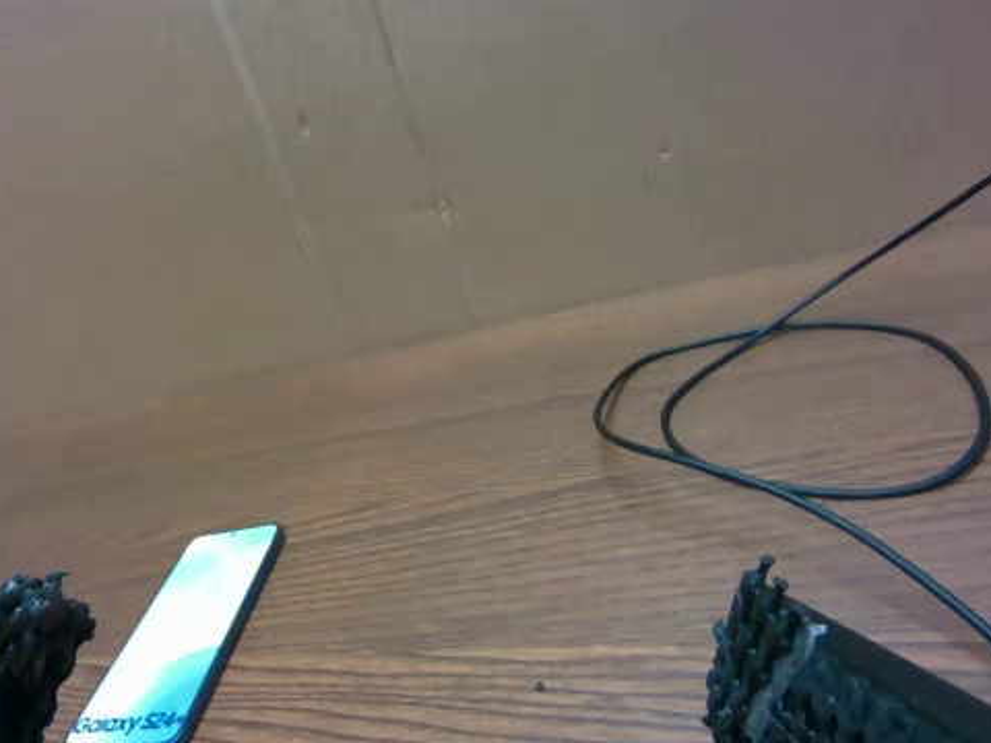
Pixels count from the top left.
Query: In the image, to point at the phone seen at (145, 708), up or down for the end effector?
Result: down
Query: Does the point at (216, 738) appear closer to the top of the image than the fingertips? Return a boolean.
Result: false
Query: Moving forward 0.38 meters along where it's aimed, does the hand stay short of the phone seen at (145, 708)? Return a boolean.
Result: false
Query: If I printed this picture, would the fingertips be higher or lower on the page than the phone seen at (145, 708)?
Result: higher
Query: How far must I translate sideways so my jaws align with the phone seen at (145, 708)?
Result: left by 0.134 meters
